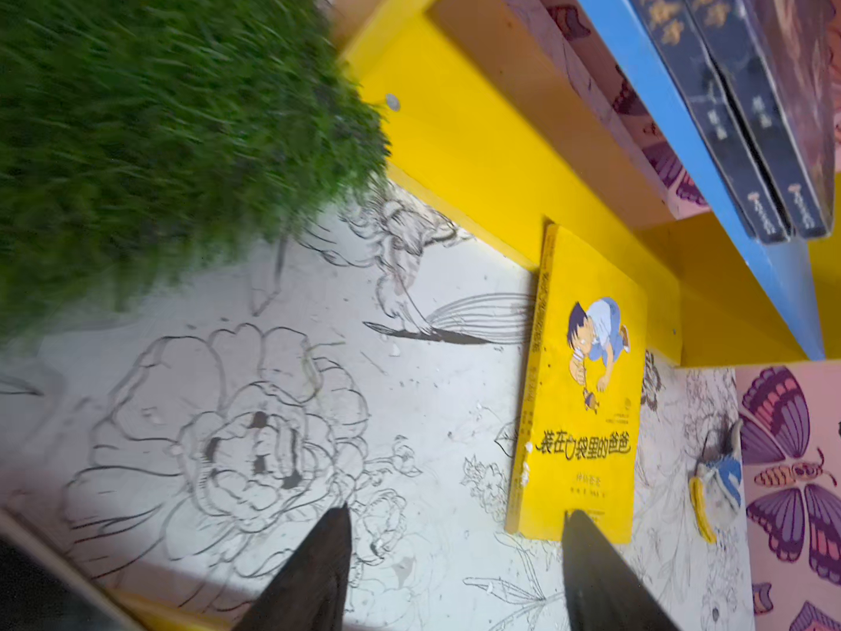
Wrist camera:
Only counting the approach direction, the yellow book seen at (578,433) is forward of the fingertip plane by 0.165 metres.
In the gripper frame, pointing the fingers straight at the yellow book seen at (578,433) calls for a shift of 0.096 metres right and 0.127 metres down.
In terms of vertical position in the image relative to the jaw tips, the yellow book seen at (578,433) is further up.
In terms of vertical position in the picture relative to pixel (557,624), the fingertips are further up.
